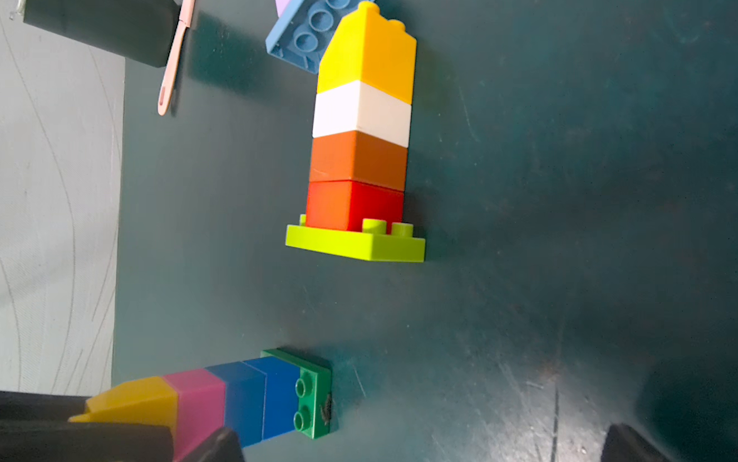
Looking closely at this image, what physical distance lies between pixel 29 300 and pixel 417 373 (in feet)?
2.256

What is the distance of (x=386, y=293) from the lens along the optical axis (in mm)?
180

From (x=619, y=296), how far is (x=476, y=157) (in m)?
0.071

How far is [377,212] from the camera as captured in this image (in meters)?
0.166

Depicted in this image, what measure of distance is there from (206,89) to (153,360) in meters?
0.278

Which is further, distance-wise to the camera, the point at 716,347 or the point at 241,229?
the point at 241,229

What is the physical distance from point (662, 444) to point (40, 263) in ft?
2.564

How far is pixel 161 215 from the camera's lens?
0.469 meters

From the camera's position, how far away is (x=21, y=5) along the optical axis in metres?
0.424

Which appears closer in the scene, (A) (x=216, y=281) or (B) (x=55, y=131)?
(A) (x=216, y=281)

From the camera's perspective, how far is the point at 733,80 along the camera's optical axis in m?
0.091

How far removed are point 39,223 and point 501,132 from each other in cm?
73.8

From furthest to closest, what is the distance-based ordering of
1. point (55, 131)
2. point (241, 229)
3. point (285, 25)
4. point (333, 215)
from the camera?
1. point (55, 131)
2. point (241, 229)
3. point (285, 25)
4. point (333, 215)

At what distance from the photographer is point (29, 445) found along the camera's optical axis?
13.7 cm

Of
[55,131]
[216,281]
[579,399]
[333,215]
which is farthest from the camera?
[55,131]

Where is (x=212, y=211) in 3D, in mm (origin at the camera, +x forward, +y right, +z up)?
(353, -137, 16)

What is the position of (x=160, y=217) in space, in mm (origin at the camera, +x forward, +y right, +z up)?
(468, -239, 14)

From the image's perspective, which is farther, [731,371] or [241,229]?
[241,229]

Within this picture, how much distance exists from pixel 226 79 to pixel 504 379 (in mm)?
339

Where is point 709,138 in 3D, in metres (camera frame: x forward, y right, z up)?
(0.093, 0.094, 0.024)

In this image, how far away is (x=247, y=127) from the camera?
1.030 ft

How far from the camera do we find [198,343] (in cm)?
34.5

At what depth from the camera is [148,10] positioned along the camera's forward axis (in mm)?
463
